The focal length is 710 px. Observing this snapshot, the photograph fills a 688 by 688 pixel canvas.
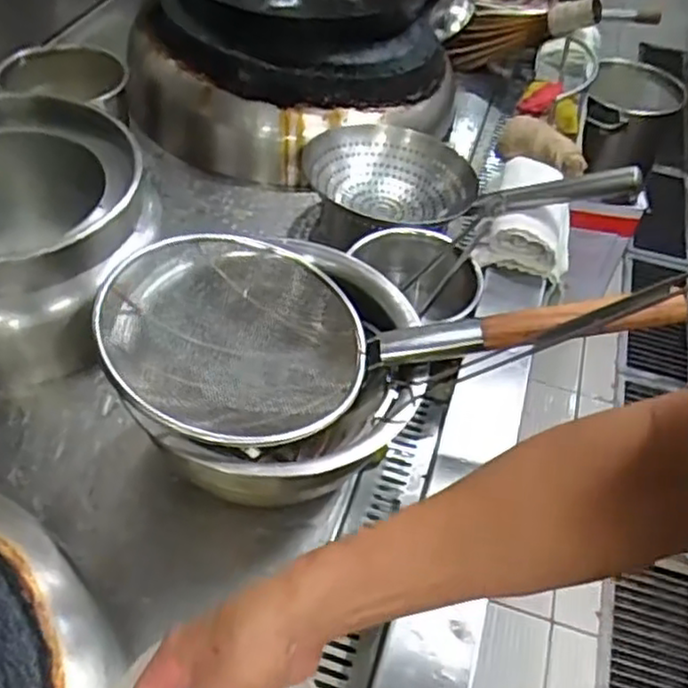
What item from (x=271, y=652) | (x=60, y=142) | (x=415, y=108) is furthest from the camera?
(x=415, y=108)

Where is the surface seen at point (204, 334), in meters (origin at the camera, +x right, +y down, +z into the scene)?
(-0.138, -0.009, 0.701)

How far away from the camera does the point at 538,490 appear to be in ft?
1.285

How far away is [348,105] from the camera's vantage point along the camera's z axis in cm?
102.2

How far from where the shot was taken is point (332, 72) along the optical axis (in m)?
1.001

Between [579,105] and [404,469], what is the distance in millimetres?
709

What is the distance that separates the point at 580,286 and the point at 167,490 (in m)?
1.488

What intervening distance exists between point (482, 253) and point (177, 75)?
1.680 ft

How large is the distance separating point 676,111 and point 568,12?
1.642 feet

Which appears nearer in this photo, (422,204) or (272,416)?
(272,416)

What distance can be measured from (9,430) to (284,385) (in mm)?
292

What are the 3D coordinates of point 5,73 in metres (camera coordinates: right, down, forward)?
(-0.483, -0.387, 1.009)

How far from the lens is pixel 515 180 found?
0.963 metres

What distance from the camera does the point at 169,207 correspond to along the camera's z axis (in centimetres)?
98.4

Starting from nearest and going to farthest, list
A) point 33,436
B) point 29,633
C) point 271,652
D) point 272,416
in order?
point 271,652 → point 29,633 → point 272,416 → point 33,436

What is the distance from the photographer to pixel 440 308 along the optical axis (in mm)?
836

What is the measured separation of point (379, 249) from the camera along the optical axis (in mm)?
871

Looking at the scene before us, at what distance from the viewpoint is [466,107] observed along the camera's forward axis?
4.206 ft

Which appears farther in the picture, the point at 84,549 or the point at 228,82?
the point at 228,82

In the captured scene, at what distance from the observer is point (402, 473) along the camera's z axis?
2.494ft

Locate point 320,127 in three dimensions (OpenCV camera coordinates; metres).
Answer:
(-0.035, -0.318, 1.037)

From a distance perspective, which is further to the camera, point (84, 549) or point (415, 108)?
point (415, 108)

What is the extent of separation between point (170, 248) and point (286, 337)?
0.146 m
